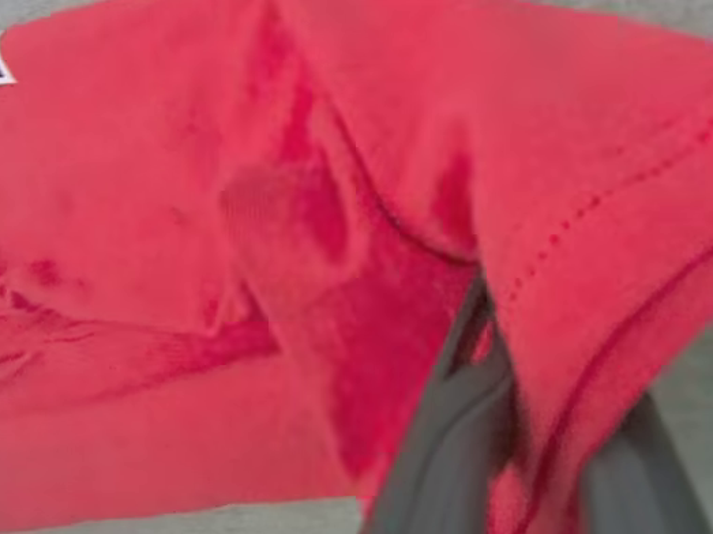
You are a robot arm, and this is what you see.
- distance from camera to the garment at x=205, y=205: 0.189 metres
